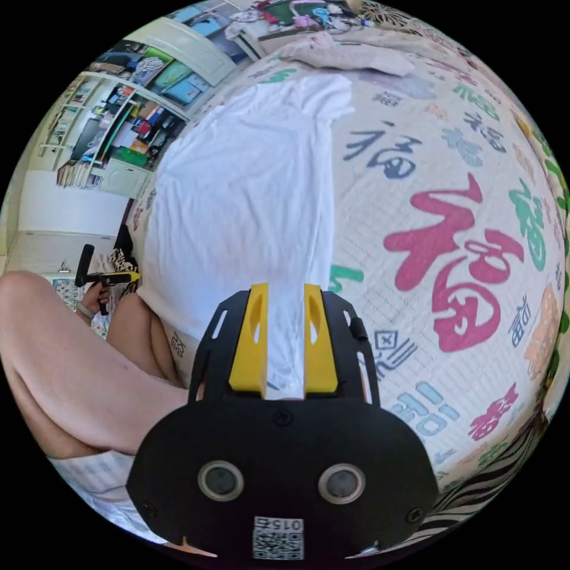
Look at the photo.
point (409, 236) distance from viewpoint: 15cm
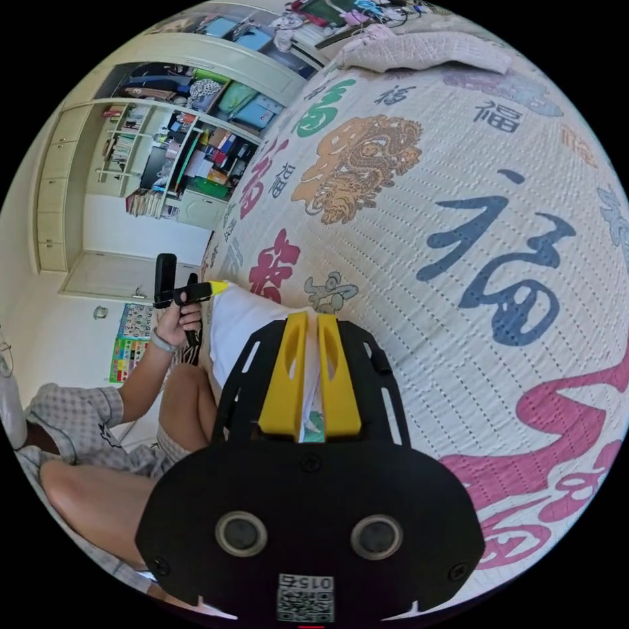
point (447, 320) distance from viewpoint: 10cm
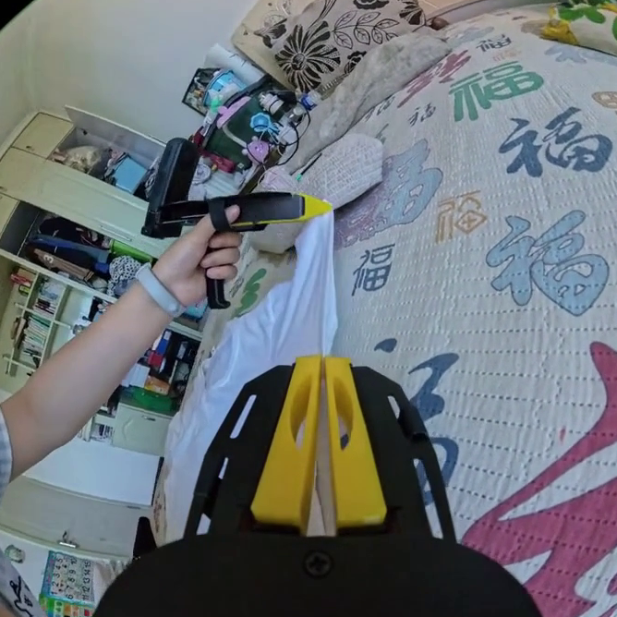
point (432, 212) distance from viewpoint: 22cm
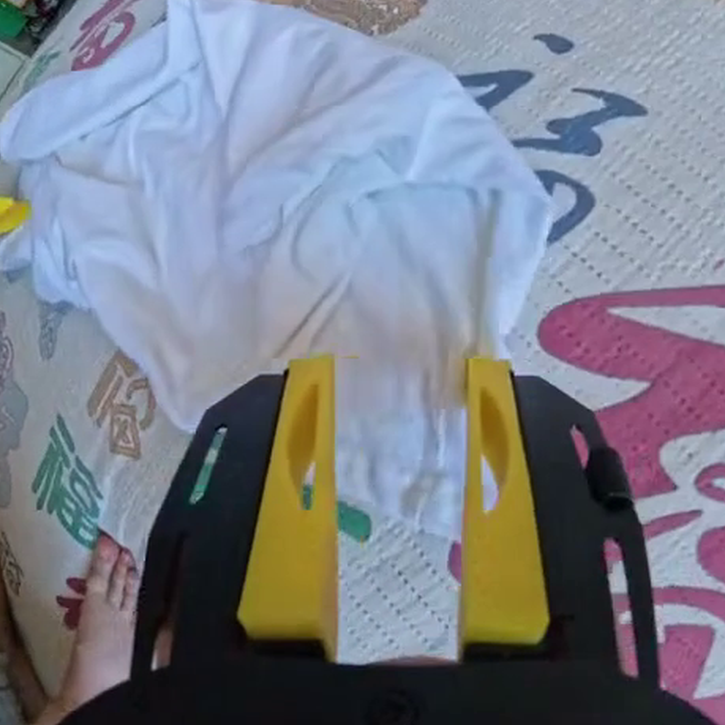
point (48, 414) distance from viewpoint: 30cm
